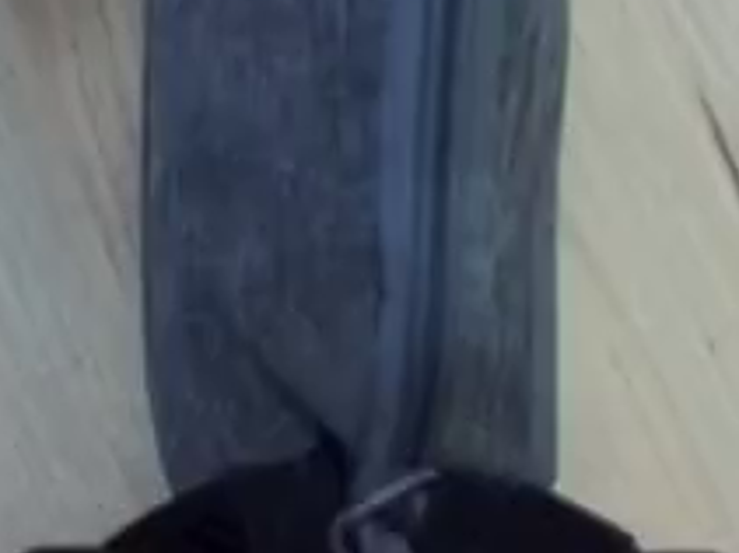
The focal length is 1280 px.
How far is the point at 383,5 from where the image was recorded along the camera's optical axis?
0.203 metres

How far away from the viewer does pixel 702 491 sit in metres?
0.268

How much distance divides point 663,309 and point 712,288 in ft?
0.042

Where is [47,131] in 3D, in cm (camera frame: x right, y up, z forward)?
(-6.5, 2.9, 26.2)

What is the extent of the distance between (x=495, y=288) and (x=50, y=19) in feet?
0.398

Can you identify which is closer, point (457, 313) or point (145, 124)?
point (457, 313)

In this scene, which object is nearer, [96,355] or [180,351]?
[180,351]

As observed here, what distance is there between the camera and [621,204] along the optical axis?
0.924ft

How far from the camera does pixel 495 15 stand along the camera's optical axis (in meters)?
0.202

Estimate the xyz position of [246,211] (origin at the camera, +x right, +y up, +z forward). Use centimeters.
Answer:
(-2.1, 1.1, 21.8)

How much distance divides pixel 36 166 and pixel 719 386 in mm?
150

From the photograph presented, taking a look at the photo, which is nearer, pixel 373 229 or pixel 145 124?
pixel 373 229

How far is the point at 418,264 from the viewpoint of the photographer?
198 millimetres

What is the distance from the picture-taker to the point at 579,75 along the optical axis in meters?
0.288

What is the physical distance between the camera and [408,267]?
0.198 meters

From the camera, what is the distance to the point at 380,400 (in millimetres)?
197

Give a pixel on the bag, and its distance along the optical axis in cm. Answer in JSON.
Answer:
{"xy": [351, 92], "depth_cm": 20.5}
